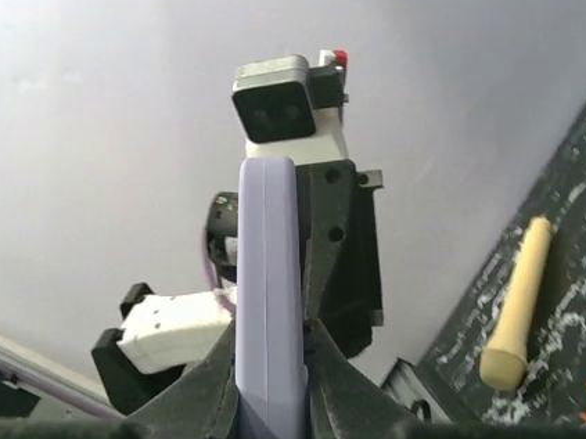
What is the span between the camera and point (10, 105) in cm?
78.8

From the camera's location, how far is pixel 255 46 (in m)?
0.809

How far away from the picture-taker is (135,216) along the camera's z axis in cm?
81.9

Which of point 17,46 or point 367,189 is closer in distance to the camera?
point 367,189

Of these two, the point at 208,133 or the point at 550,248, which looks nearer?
the point at 550,248

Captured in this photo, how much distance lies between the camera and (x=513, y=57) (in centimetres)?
84.3

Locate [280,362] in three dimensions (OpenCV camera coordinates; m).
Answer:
(-0.002, 0.025, 0.094)

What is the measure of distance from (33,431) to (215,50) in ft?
2.690

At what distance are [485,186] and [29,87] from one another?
0.699 metres

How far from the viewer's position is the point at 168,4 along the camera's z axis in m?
0.793

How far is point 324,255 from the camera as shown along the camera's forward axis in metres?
0.267

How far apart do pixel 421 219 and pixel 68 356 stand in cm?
59.5

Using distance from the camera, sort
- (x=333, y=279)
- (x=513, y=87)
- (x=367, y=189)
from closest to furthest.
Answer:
(x=333, y=279) → (x=367, y=189) → (x=513, y=87)

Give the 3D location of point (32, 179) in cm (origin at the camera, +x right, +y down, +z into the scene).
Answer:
(-38.6, -5.9, 80.1)

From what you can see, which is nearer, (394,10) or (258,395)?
(258,395)

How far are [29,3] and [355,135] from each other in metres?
0.502

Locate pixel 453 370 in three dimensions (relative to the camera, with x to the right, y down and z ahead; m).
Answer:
(0.219, 0.206, 0.730)

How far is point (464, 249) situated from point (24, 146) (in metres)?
0.688

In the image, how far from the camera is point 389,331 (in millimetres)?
873

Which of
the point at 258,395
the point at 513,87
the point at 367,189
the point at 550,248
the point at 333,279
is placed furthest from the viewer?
the point at 513,87

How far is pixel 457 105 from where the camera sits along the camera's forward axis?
0.843 meters

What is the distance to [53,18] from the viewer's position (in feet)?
2.564

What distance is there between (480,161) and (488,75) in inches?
5.07
